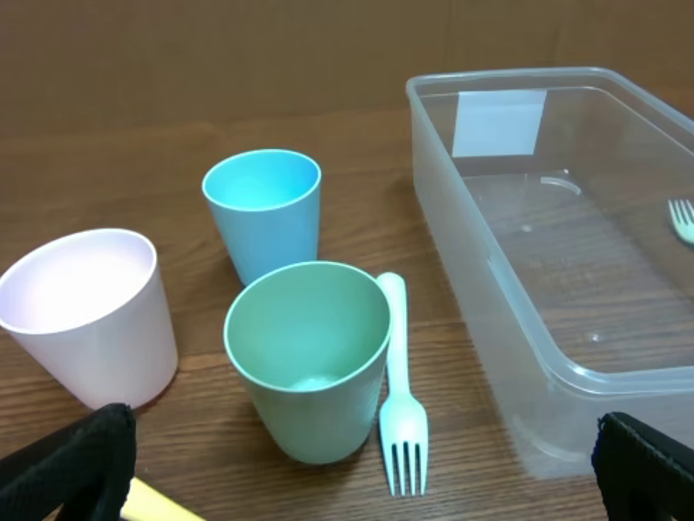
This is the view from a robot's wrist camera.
### Tell me if the surface at (281, 64) is nearer to the camera than 1000 millimeters. Yes or no?
Yes.

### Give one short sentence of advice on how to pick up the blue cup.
Grip it gently by its sides so the thin wall doesn't bend.

### From where the camera stands, is the surface at (495, 308) or the surface at (561, 102) closer? Reply in plain English.
The surface at (495, 308) is closer.

### Compared with the surface at (38, 71), is the surface at (684, 284) farther from the camera? Yes or no?
No.

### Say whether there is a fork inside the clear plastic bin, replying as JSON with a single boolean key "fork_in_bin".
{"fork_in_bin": true}

### What distance is the container @ (557, 248) from the camera at? Reply in plain English.
Its depth is about 371 millimeters.

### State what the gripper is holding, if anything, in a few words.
Nothing; the gripper is open

